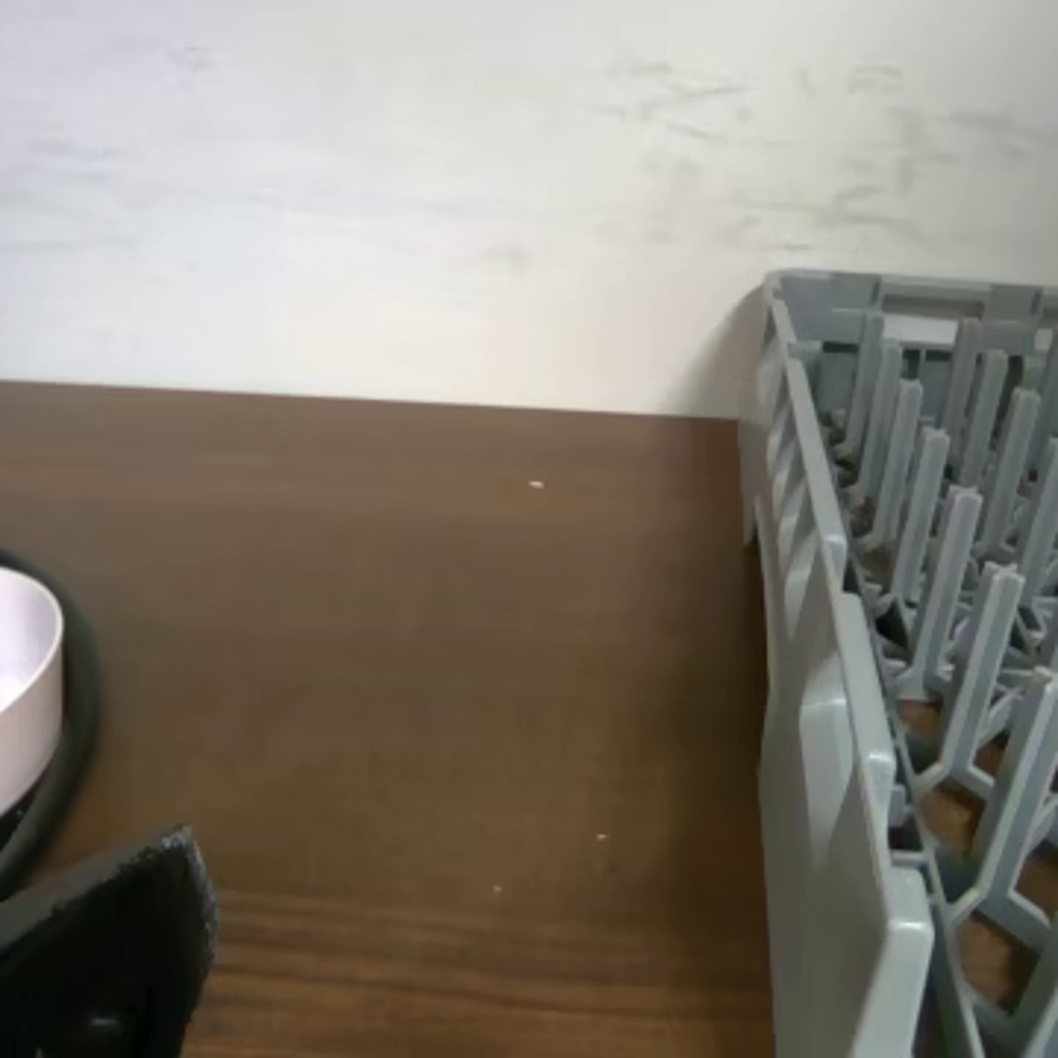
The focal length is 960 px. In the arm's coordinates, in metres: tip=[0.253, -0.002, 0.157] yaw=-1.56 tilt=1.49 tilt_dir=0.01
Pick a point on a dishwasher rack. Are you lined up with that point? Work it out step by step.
Dishwasher rack: pixel (1050, 706)
Going straight down, the gripper lands: below the image
Gap right in the image ≈ 0.107 m
Gap up in the image ≈ 0.132 m
Image right, in the arm's axes = (cos(yaw), sin(yaw)) = (cos(-1.56), sin(-1.56)) = (0.011, -1.000)
Image up, in the arm's axes = (-sin(yaw), cos(yaw)) = (1.000, 0.011)
Move = gap right × image right + gap up × image up = 0.107 × (0.011, -1.000) + 0.132 × (1.000, 0.011) = (0.133, -0.106) m
New position = tip + move = (0.253, -0.002) + (0.133, -0.106) = (0.386, -0.108) m
Distance to move = √(0.133² + (-0.106)²) = 0.170 m
Lined up (within 0.02 m)? 0.170 ≥ 0.02, so no
